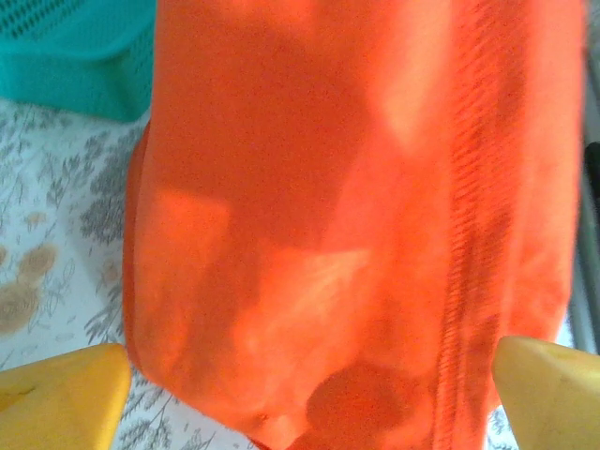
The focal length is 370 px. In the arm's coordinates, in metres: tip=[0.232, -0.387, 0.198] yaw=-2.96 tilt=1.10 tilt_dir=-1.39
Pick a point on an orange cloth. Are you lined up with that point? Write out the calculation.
Orange cloth: pixel (291, 178)
Where the gripper would land if lowered vertically: (310, 432)
Error right in the picture ≈ -0.006 m
Error up in the picture ≈ 0.062 m
Picture right, in the arm's axes = (cos(yaw), sin(yaw)) = (cos(-2.96), sin(-2.96)) = (-0.984, -0.181)
Picture up, in the arm's axes = (-sin(yaw), cos(yaw)) = (0.181, -0.984)
Move = error right × picture right + error up × picture up = -0.006 × (-0.984, -0.181) + 0.062 × (0.181, -0.984) = (0.017, -0.060) m
Goal = tip + move = (0.232, -0.387) + (0.017, -0.060) = (0.249, -0.447) m
Length of the move = √(0.017² + (-0.060)²) = 0.062 m
Lined up (within 0.02 m)? 0.062 ≥ 0.02, so no
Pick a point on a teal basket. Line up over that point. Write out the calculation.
Teal basket: pixel (76, 55)
Where the gripper would land if lowered vertically: (310, 432)
Error right in the picture ≈ -0.194 m
Error up in the picture ≈ 0.269 m
Picture right, in the arm's axes = (cos(yaw), sin(yaw)) = (cos(-2.96), sin(-2.96)) = (-0.984, -0.181)
Picture up, in the arm's axes = (-sin(yaw), cos(yaw)) = (0.181, -0.984)
Move = error right × picture right + error up × picture up = -0.194 × (-0.984, -0.181) + 0.269 × (0.181, -0.984) = (0.240, -0.230) m
Goal = tip + move = (0.232, -0.387) + (0.240, -0.230) = (0.472, -0.617) m
Length of the move = √(0.240² + (-0.230)²) = 0.332 m
Lined up already (within 0.02 m)? 0.332 ≥ 0.02, so no
